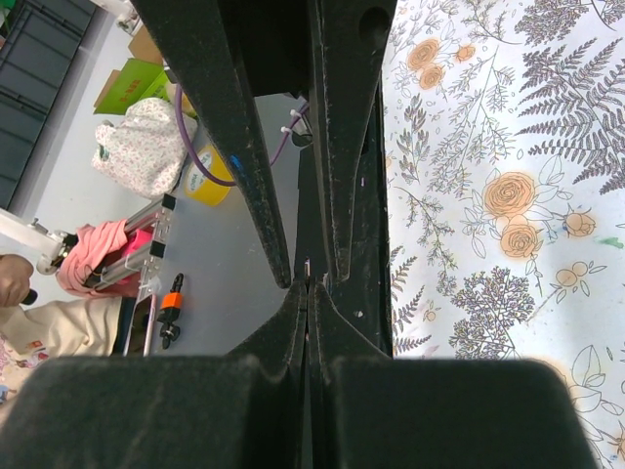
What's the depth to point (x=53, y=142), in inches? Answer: 81.3 inches
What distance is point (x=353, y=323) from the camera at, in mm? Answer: 374 millimeters
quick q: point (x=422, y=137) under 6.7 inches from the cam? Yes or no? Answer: No
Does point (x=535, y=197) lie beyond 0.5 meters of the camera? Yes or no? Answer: No
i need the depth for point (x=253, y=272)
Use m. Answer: 0.518 meters
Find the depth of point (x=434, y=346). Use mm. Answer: 306 millimeters
